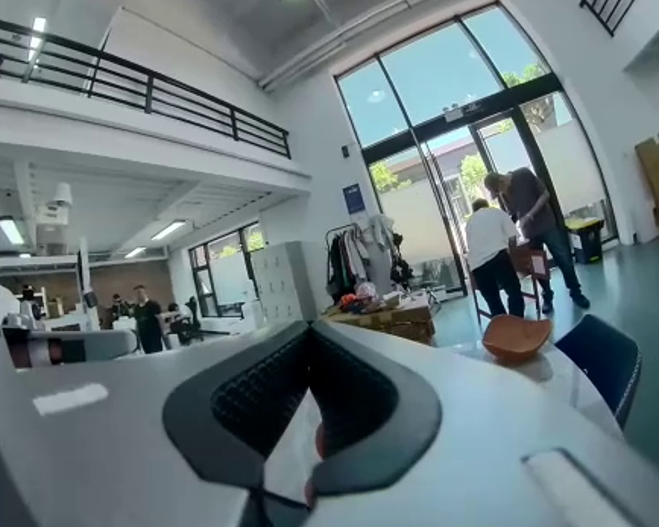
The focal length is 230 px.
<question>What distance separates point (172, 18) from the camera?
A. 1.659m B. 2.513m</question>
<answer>A</answer>
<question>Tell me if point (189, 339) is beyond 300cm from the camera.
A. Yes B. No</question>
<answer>A</answer>
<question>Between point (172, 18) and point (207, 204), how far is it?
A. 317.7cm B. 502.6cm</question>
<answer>A</answer>
